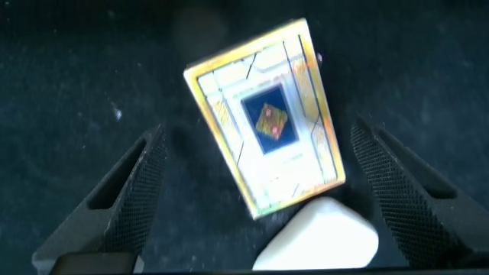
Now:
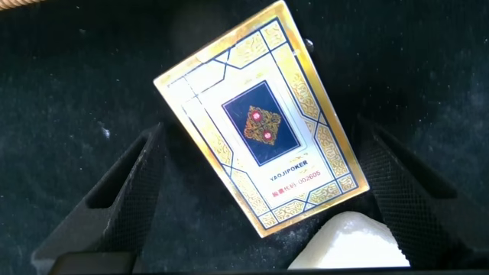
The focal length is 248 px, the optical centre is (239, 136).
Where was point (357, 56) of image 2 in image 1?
[347, 72]
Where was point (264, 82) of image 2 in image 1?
[279, 84]
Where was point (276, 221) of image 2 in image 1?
[270, 204]
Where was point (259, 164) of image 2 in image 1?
[263, 153]
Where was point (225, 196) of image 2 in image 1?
[223, 181]
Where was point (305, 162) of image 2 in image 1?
[300, 154]
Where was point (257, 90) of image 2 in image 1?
[272, 91]
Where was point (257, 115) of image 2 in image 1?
[268, 112]
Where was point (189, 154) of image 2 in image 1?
[195, 141]
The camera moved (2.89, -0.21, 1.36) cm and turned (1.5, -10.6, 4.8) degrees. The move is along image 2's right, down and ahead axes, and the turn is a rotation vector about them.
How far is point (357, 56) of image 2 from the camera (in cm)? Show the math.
In image 1: (347, 72)
Lens distortion: small
With the camera's turn undone = (347, 72) rotated by (-1.5, 10.6, -4.8) degrees = (400, 61)
Shift in x = 400 - 357 = 43 px
Pixels from centre = 400 - 239 = 161 px
Depth = (focal length * move right - pixels from centre * move ahead) / shift = (248 * 2.89 - 161 * 1.36) / 43 = (716.72 - 218.96) / 43 = 497.76 / 43 = 11.6 cm
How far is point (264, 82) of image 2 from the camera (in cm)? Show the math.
In image 1: (279, 84)
Lens distortion: small
With the camera's turn undone = (279, 84) rotated by (-1.5, 10.6, -4.8) degrees = (323, 83)
Shift in x = 323 - 264 = 59 px
Pixels from centre = 323 - 239 = 84 px
Depth = (focal length * move right - pixels from centre * move ahead) / shift = (248 * 2.89 - 84 * 1.36) / 59 = (716.72 - 114.24) / 59 = 602.48 / 59 = 10.2 cm
